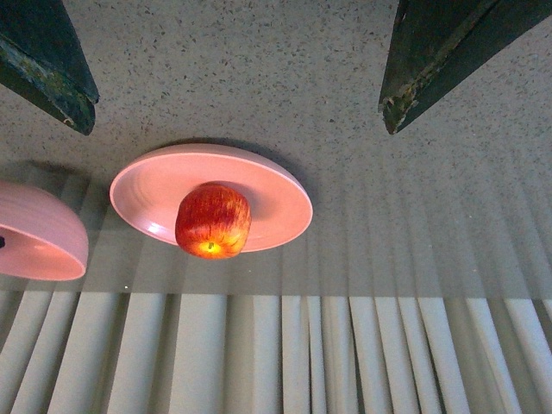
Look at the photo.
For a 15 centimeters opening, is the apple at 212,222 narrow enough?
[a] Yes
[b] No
[a]

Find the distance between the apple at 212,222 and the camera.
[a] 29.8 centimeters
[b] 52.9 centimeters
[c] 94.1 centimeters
[a]

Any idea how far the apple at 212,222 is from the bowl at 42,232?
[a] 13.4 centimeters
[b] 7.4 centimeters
[a]

